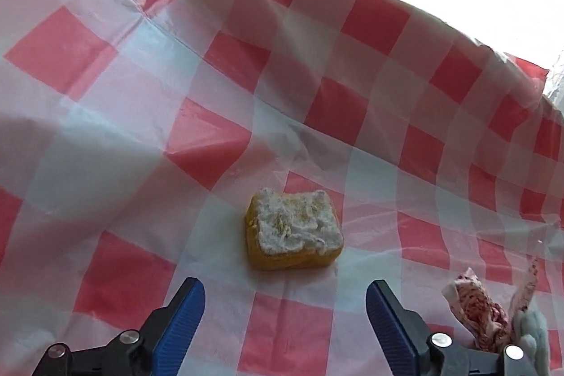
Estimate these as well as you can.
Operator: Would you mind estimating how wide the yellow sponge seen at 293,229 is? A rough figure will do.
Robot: 7 cm or so.
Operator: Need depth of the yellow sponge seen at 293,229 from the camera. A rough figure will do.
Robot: The camera is 18 cm from the yellow sponge seen at 293,229.
